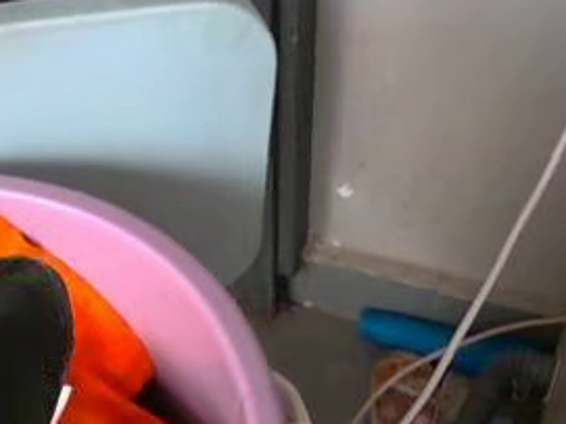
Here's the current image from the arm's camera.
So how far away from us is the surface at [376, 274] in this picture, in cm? From the viewpoint of this photo, the surface at [376, 274] is 99.4 cm away.
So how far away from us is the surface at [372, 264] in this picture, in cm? From the viewpoint of this photo, the surface at [372, 264] is 100.2 cm away.
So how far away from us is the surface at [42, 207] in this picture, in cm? From the viewpoint of this photo, the surface at [42, 207] is 38.4 cm away.
